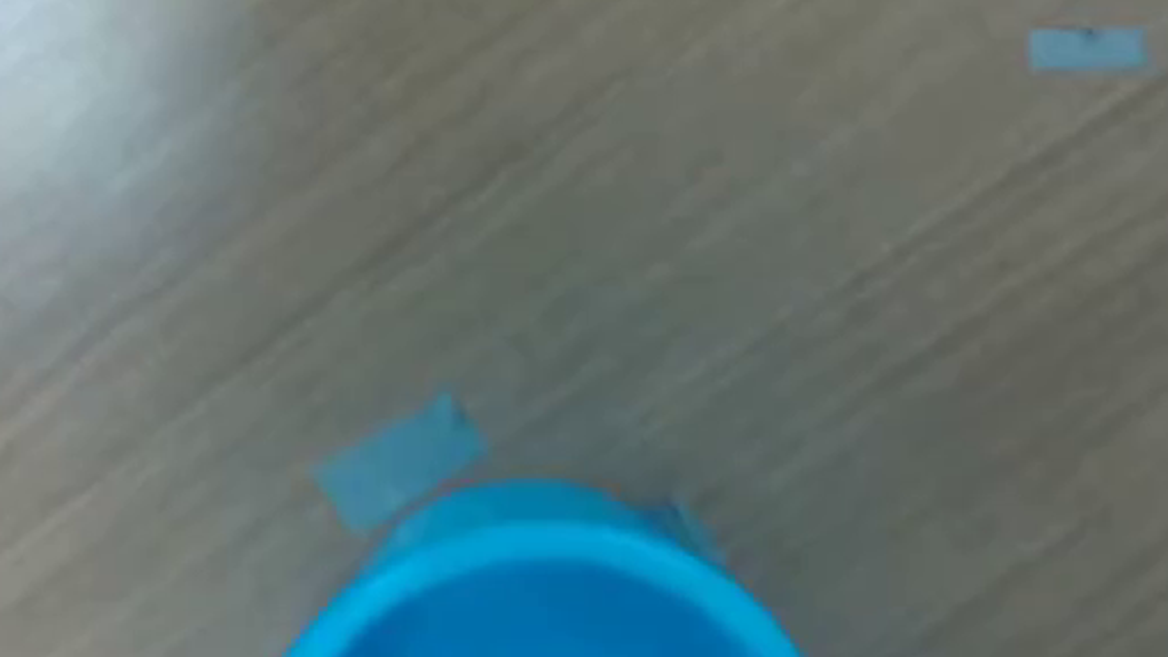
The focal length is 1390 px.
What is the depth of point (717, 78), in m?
0.280
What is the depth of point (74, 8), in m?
0.273
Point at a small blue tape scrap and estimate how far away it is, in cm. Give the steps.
Pixel: (422, 449)
Endpoints: (334, 504), (469, 423)
Size in pixels = sqrt((469 - 334)^2 + (504 - 423)^2) = 157 px
Real size: about 3.4 cm
Depth = focal length * real size / size in pixels = 1390 * 3.4 / 157 = 30.1 cm
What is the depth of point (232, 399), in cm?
29.0
